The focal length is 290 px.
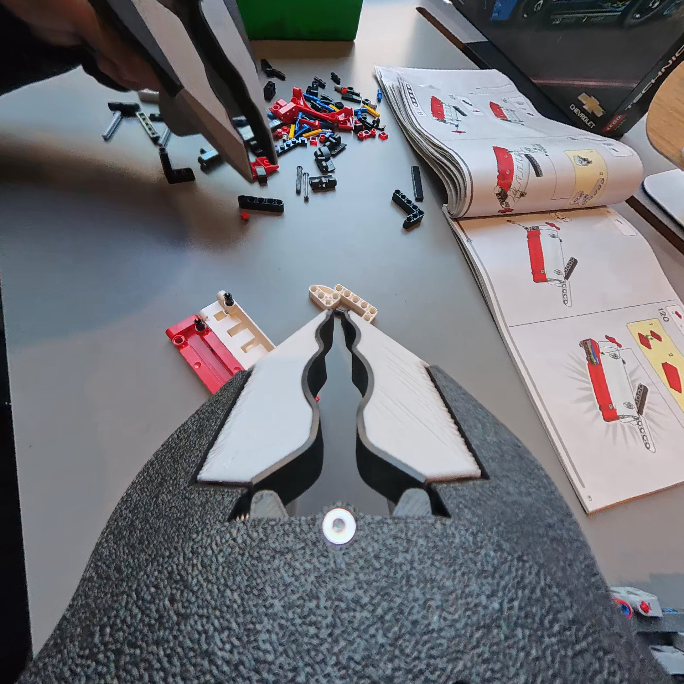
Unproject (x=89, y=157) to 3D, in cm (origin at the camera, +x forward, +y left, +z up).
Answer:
(25.7, 22.7, 16.5)

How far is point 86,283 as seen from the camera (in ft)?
0.683

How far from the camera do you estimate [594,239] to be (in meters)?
0.278

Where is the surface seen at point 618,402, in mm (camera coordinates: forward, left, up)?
(219, -211, -46)

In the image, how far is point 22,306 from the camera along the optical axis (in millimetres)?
196

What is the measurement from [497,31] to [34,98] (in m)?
0.610

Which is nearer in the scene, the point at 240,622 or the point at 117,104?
the point at 240,622

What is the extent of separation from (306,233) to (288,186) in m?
0.060

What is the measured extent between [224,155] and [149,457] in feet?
0.702

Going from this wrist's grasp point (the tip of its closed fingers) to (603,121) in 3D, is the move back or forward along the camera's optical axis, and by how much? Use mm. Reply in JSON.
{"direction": "forward", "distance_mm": 204}

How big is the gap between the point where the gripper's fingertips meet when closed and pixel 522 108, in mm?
433

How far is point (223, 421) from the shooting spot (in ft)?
0.251

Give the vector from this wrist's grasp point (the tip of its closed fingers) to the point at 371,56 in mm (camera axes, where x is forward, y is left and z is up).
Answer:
(241, -40, 378)

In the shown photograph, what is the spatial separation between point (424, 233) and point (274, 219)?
0.454 feet

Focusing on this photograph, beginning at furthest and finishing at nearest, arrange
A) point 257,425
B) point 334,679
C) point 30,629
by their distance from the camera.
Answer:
point 30,629 > point 257,425 > point 334,679

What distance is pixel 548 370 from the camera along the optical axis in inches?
8.79

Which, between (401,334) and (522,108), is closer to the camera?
(401,334)

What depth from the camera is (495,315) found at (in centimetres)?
23.7

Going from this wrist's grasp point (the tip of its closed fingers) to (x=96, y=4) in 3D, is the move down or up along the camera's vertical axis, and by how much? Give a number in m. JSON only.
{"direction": "up", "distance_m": 0.167}

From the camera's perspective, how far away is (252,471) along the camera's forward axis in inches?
2.55

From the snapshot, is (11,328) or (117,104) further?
(117,104)

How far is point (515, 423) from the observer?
0.205 m

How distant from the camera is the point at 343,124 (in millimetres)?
317

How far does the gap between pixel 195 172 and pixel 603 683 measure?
0.349 m

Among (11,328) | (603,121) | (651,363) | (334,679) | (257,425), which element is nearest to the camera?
(334,679)

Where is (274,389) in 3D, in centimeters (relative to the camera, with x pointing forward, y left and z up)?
(8.7, 2.0, -1.5)

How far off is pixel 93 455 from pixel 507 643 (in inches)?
8.27
